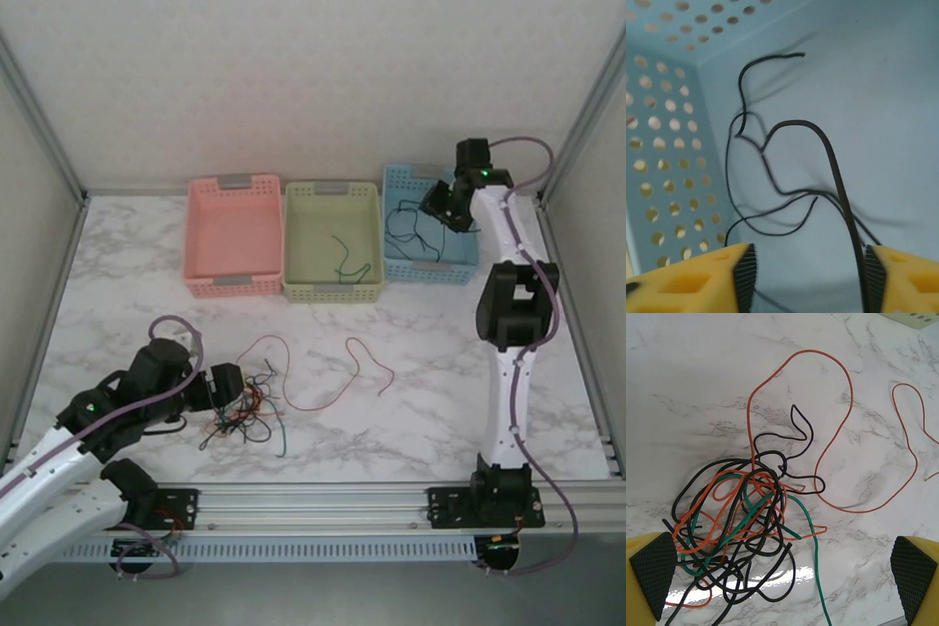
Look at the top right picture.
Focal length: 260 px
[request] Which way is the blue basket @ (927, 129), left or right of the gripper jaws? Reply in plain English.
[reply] Hmm, right.
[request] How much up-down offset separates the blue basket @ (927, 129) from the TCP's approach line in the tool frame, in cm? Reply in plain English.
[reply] Moving 1.9 cm up aligns it.
